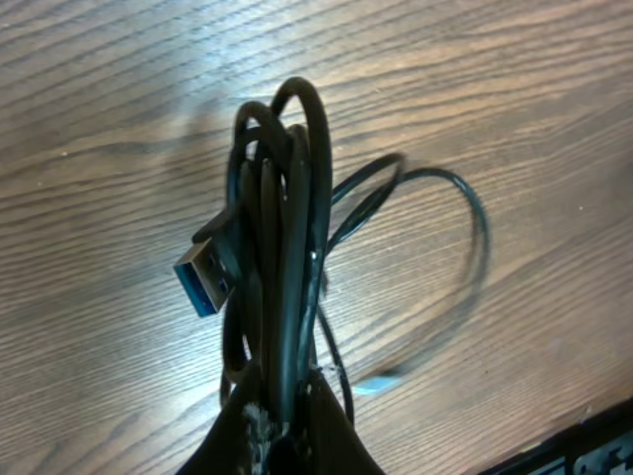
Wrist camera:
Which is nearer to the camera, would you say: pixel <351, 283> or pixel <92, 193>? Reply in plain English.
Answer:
Pixel <92, 193>.
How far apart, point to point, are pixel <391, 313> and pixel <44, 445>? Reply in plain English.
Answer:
That's roughly 235 millimetres.
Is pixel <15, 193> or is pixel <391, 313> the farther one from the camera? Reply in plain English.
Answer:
I'd go with pixel <391, 313>.
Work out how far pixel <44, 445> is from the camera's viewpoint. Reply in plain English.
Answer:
249 millimetres from the camera.
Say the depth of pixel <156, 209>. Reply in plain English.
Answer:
The camera is 227 millimetres from pixel <156, 209>.
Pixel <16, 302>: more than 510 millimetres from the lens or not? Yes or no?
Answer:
no
